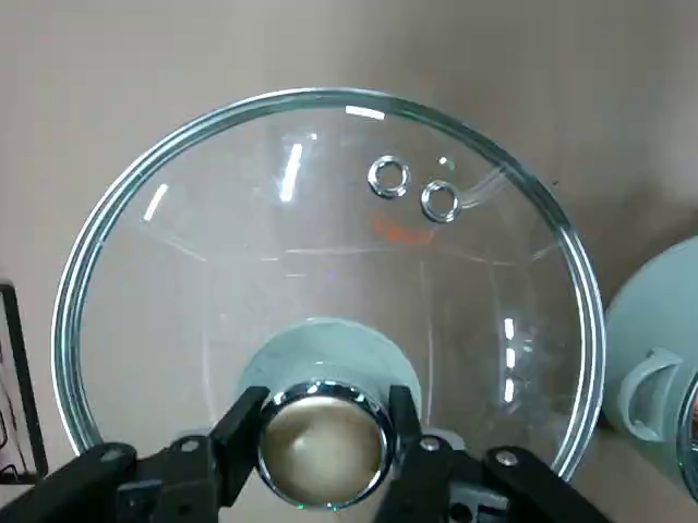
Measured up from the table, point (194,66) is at 0.000 m.
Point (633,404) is 0.101 m above the table.
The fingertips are 0.268 m off the table.
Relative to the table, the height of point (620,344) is 0.065 m.
